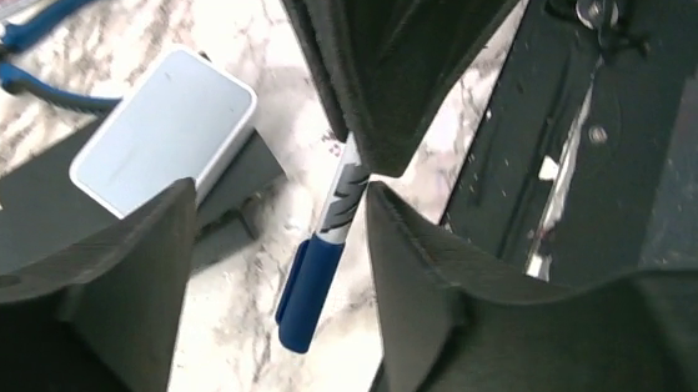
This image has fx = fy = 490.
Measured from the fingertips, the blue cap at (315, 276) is 1.2 in away.
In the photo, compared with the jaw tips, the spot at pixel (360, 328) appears lower.
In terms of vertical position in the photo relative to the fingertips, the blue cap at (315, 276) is further down.
